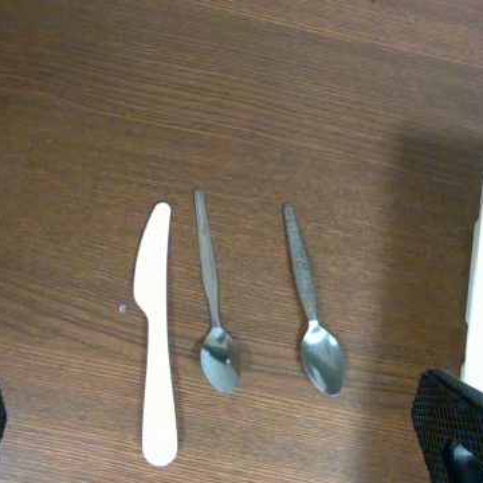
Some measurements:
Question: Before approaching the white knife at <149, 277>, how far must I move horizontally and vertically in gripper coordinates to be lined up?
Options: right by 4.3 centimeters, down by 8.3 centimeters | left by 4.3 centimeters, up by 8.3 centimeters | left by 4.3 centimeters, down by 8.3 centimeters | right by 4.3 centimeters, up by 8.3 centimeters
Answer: left by 4.3 centimeters, down by 8.3 centimeters

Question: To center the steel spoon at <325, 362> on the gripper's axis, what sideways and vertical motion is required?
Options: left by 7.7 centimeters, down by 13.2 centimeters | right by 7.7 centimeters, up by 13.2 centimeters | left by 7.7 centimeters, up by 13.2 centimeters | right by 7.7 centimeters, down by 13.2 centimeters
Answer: right by 7.7 centimeters, down by 13.2 centimeters

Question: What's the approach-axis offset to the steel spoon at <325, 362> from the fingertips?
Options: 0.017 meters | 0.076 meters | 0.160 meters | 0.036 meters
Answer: 0.160 meters

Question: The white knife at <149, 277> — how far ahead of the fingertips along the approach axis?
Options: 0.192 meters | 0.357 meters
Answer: 0.192 meters

